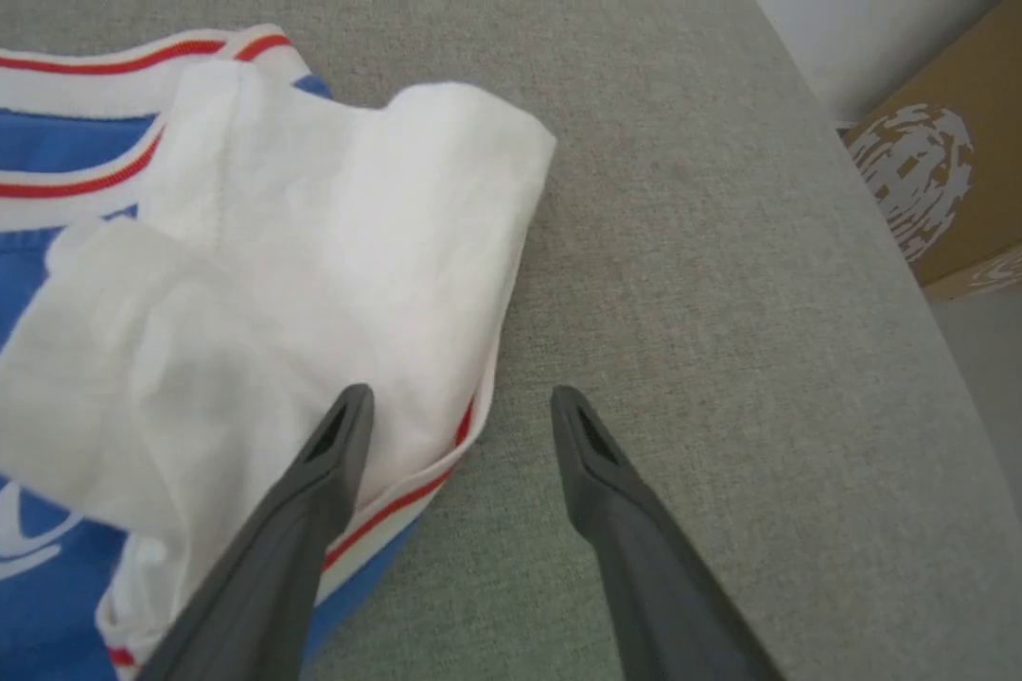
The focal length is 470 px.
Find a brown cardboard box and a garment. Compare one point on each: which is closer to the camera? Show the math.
Brown cardboard box: at (958, 148), depth ≈ 49.5 cm
Garment: at (306, 275), depth ≈ 11.8 cm
Compare the depths: 11.8 < 49.5
Answer: garment
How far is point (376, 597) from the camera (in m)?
0.107
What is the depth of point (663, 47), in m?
0.210
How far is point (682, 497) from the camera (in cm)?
13.2
